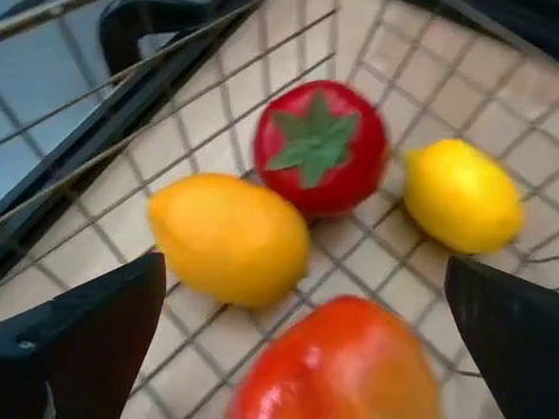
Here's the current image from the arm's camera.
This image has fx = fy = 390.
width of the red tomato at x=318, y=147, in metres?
I'd estimate 0.068 metres.
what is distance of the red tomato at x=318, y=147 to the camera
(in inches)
I'd say 7.2 inches.
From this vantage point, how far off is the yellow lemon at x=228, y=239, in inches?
Looks like 6.6 inches.
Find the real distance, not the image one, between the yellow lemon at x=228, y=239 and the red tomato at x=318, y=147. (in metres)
Best guess: 0.060 metres.
